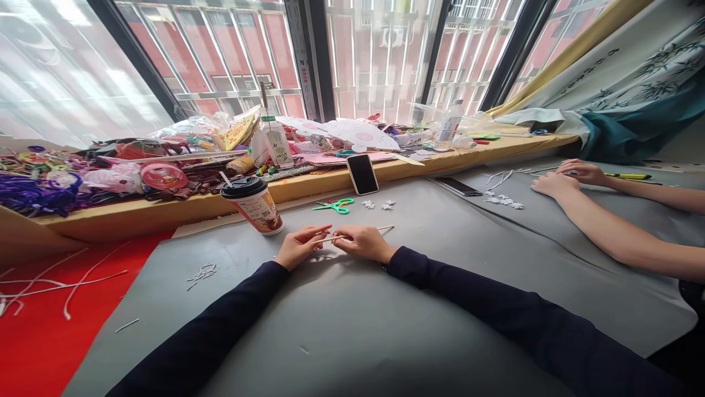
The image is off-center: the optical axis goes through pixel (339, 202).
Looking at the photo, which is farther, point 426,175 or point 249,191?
point 426,175

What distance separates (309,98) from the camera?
0.929m

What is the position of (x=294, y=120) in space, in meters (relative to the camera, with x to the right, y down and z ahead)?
(-0.201, -0.492, 0.784)

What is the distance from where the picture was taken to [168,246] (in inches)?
17.42

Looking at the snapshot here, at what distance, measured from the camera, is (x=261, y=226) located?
40.8 cm

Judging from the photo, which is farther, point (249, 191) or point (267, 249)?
point (267, 249)

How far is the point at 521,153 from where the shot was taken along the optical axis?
0.795 meters

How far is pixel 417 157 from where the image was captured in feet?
2.130

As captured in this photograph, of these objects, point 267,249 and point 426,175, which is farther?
point 426,175

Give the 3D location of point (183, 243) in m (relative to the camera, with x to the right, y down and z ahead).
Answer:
(-0.410, 0.141, 0.459)

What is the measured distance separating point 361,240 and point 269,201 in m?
0.225

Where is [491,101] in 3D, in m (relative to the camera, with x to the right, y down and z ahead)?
(1.113, -0.981, 1.273)

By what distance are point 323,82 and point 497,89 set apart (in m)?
1.271

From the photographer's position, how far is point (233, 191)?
34.2cm

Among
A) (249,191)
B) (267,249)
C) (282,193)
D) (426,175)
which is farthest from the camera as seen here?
(426,175)

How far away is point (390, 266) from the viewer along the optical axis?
296mm

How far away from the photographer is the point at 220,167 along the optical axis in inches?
24.91

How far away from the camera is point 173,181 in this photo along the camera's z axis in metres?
0.547

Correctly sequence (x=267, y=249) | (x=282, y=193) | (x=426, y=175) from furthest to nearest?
(x=426, y=175), (x=282, y=193), (x=267, y=249)

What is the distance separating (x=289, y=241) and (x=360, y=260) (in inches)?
5.77

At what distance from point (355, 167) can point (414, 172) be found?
232mm

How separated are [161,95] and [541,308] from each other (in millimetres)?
1346

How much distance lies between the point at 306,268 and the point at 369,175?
1.309 feet
